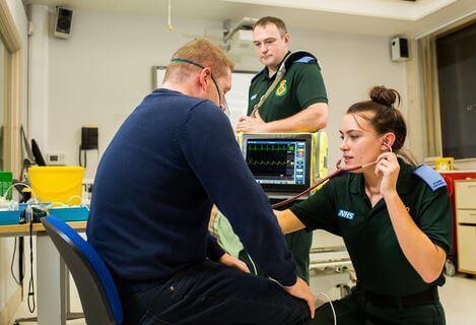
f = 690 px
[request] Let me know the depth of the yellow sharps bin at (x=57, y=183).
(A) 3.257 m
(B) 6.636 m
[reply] A
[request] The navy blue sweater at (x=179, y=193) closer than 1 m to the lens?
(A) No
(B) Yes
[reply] A
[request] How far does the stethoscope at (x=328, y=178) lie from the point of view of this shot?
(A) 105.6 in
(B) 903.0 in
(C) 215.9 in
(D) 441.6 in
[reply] A
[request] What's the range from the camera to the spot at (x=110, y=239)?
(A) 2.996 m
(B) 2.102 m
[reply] B
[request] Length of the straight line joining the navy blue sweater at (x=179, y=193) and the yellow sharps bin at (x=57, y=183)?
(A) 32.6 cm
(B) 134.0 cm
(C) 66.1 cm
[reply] B
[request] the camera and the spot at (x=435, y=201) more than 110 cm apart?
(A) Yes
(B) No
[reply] A
